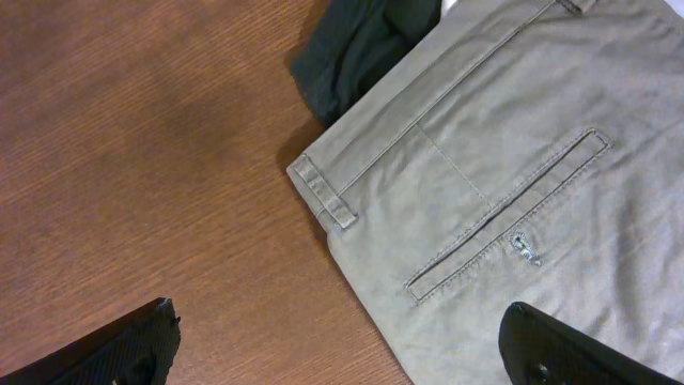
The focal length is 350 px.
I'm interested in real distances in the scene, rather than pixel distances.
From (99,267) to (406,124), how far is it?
0.223 meters

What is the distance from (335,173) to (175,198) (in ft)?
0.360

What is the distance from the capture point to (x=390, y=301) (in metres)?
0.214

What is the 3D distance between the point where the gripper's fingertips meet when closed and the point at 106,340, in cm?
5.3

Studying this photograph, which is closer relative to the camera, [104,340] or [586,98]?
[104,340]

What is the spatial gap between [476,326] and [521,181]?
9.1cm

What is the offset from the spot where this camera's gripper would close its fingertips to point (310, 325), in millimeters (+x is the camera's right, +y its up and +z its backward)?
(-19, -55, -137)

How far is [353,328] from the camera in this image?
232 mm

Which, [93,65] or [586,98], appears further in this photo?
[93,65]

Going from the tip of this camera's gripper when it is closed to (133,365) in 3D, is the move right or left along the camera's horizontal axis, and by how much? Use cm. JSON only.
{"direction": "left", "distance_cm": 4.5}

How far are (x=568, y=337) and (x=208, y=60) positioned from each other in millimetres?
242

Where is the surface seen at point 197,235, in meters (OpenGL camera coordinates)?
(-0.095, -0.030, -0.232)

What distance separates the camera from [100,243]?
9.12 inches

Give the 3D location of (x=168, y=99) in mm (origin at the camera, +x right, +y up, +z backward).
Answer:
(-115, 61, -233)

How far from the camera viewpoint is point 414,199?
0.681ft

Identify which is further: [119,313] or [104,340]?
[119,313]

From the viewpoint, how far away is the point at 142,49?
233mm

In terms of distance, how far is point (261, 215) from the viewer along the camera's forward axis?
232 mm

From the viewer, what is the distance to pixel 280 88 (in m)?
0.233

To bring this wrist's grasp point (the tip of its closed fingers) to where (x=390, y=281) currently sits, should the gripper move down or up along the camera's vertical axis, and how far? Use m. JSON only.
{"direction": "down", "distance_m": 0.021}

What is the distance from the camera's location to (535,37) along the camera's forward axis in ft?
0.653

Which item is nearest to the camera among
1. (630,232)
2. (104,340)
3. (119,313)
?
(104,340)

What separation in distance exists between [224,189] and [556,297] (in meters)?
0.216

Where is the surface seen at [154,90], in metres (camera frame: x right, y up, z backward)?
(-0.125, 0.068, -0.233)

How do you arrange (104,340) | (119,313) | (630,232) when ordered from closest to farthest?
(104,340)
(630,232)
(119,313)

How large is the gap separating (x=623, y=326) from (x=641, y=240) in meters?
0.051

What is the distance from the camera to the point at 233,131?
0.233 metres
